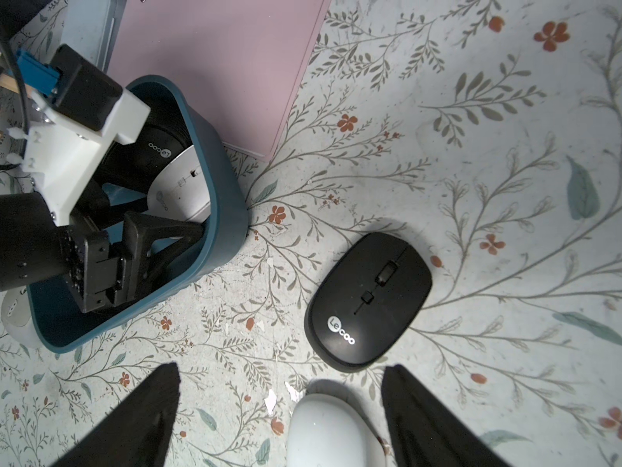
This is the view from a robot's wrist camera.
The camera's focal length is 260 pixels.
Input: My fingers vs the pink folder at <230, 49>: how far apart, left to right?
Output: It's 0.053 meters to the left.
Input: gripper to the white mouse at <331, 438> move?? left right up down fwd back
Output: To get to the white mouse at <331, 438>: 0.032 meters to the right, 0.111 meters down and 0.037 meters forward.
Input: Need the left-right offset of the black mouse at <370, 295> wrt the fingertips.
Output: It's 0.056 meters to the right.
Input: Determine the axial distance between the fingertips and the pink folder at <230, 49>.
Output: Close to 0.237 meters.
Input: I need the approach-axis distance from the fingertips to the black mouse at <370, 295>.
Output: It's 0.072 meters.
